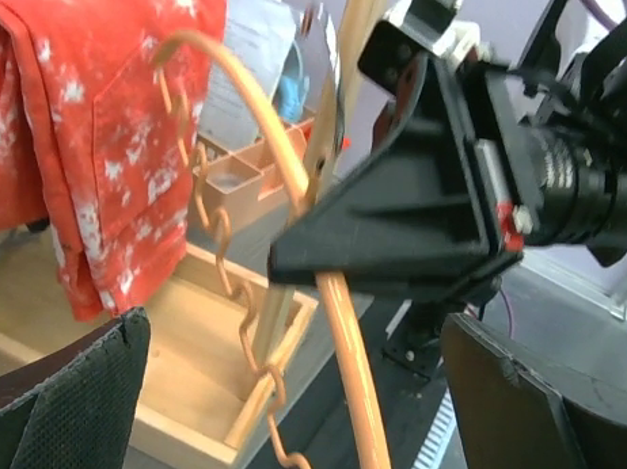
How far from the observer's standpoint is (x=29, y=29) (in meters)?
0.321

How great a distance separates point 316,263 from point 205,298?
1.617ft

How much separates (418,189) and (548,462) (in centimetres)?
14.9

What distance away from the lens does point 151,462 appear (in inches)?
19.45

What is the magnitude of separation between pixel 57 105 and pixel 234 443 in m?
0.317

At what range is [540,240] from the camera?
9.61 inches

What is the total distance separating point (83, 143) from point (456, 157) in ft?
0.937

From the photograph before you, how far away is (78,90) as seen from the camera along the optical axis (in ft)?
1.213

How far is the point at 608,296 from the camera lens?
0.902m

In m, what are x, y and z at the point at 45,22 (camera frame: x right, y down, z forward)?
(-0.167, -0.132, 0.332)

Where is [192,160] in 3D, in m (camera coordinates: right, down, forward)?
(-0.129, -0.078, 0.568)

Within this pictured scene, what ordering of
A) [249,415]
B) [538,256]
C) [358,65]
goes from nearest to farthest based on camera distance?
[358,65]
[249,415]
[538,256]

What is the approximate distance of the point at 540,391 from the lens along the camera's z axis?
3.49 inches

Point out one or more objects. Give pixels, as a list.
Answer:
- hanger (352, 369)

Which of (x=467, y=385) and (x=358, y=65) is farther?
(x=358, y=65)

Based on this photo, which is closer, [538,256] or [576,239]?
[576,239]

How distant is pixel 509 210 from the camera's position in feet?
0.694

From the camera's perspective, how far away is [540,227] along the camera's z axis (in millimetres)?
237
